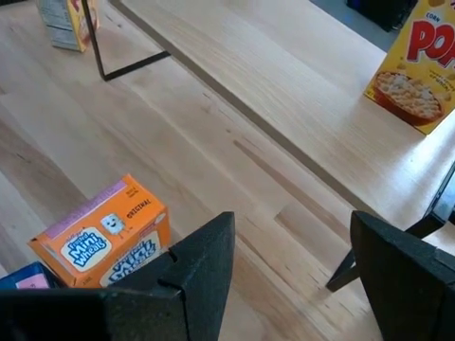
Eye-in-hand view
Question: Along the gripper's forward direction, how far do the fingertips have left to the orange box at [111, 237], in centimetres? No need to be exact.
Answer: Looks like 7cm.

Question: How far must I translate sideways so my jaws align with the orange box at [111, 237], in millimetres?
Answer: Estimate: 109mm to the left.

